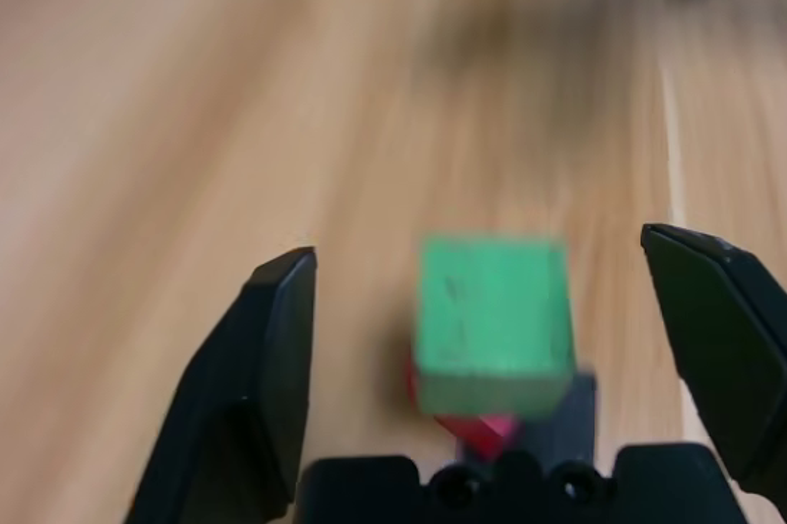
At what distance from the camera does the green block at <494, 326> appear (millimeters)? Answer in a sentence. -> Measured from the camera, the green block at <494, 326> is 159 mm away.
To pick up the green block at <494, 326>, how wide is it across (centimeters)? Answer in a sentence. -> The estimated width of the green block at <494, 326> is 4.3 cm.
